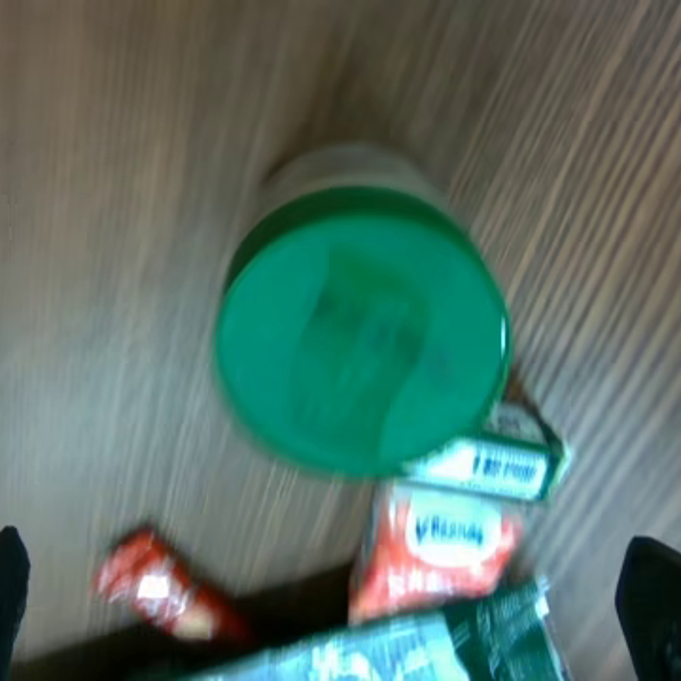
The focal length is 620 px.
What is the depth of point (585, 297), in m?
0.22
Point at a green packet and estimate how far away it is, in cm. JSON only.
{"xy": [477, 640], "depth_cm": 24.8}
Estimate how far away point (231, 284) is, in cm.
12.6
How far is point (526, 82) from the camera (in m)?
0.19
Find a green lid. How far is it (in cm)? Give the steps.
Position in the image: (364, 324)
Edge pixels: (231, 403), (479, 258)
Apparent size = sqrt((479 - 231)^2 + (403 - 258)^2) = 287 px
Real size ≈ 6.2 cm
Depth = focal length * real size / apparent size = 620 * 6.2 / 287 = 13.4 cm
